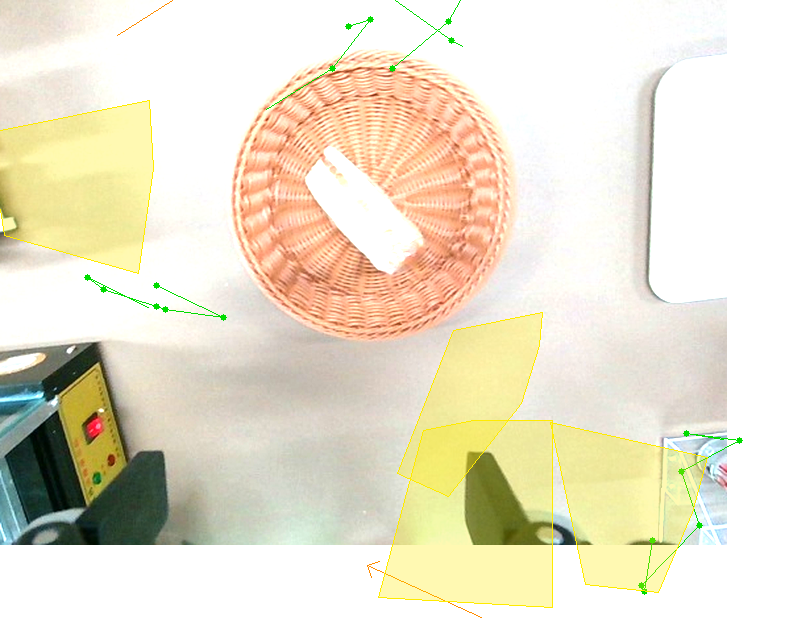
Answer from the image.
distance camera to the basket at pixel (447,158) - 22 in
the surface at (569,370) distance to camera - 25 in
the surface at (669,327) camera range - 24 in
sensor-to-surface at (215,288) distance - 24 in
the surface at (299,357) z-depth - 25 in
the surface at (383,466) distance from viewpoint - 26 in
